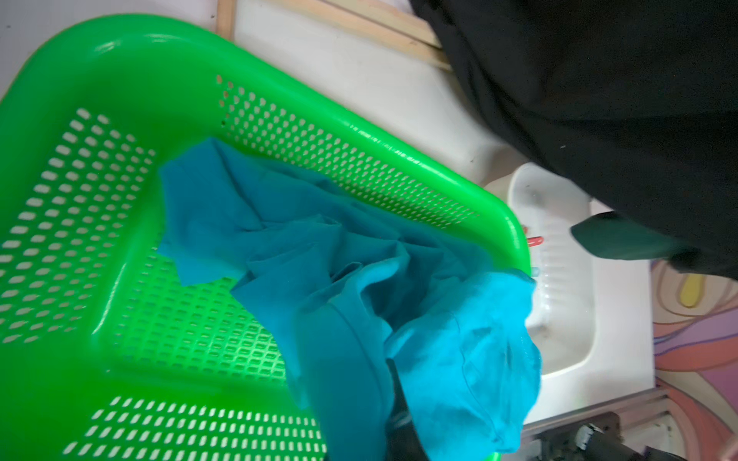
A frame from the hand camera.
Input: Which object has the greater depth, point (589, 110) or point (667, 51)?
Output: Point (589, 110).
Input: Find the distance between point (472, 204) and the camera.
Output: 24.0 cm.
Input: How far from the camera would you say point (632, 203) is?
Output: 22.1 cm.
